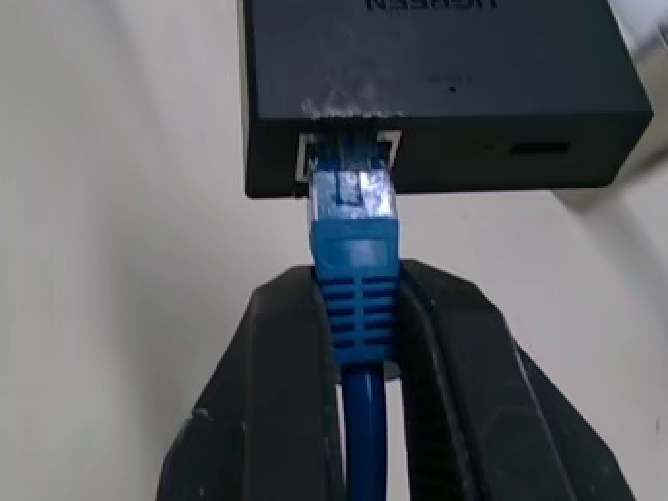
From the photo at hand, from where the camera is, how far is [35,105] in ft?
0.614

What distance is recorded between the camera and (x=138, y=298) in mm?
177

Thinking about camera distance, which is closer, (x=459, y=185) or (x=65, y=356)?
(x=459, y=185)

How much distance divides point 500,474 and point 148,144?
0.537 feet

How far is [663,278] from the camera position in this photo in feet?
1.388

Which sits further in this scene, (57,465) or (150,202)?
(150,202)

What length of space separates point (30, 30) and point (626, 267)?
0.310 meters

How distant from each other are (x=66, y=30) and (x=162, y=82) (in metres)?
0.031

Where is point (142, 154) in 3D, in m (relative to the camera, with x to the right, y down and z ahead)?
(-0.052, -0.026, 0.203)

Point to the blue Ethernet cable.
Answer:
[356, 265]

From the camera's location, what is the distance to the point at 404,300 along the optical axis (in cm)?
9.1

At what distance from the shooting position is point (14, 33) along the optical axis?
196 millimetres

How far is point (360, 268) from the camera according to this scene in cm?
9.6

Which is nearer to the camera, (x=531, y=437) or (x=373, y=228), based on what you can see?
(x=531, y=437)

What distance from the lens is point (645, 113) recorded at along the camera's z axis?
0.104 metres

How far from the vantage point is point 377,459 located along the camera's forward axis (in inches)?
3.63

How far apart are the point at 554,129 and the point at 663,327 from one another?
319 millimetres

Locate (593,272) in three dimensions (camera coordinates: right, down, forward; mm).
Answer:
(121, 10, 369)
